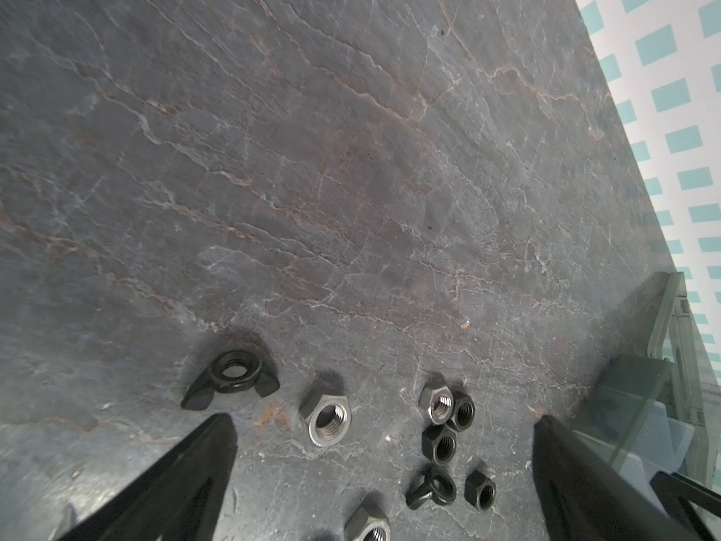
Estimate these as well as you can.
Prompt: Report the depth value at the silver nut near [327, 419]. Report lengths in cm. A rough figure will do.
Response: Approximately 17 centimetres.

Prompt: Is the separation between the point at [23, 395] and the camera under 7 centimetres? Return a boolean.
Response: False

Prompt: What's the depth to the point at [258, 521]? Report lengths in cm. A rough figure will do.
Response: Approximately 15 centimetres.

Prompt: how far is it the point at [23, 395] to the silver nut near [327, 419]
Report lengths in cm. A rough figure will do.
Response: Approximately 12 centimetres.

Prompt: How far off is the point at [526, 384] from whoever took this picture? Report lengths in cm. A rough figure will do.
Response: Approximately 25 centimetres.

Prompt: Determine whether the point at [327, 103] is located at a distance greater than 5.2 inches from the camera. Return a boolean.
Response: True

